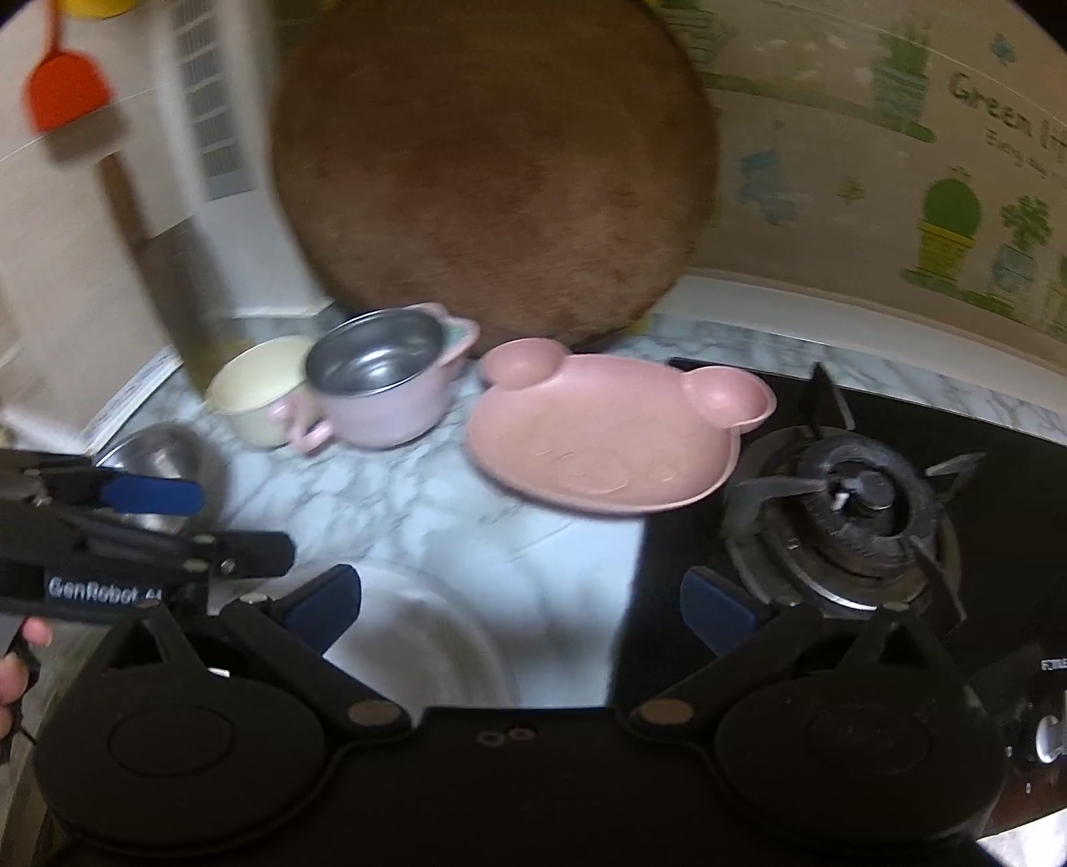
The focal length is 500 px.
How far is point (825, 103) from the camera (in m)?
0.311
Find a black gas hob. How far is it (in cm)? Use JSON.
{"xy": [798, 543], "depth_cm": 28.6}
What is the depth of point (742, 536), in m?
0.298
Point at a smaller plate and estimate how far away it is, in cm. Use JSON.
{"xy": [609, 435], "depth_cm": 38.1}
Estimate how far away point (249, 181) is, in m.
0.384
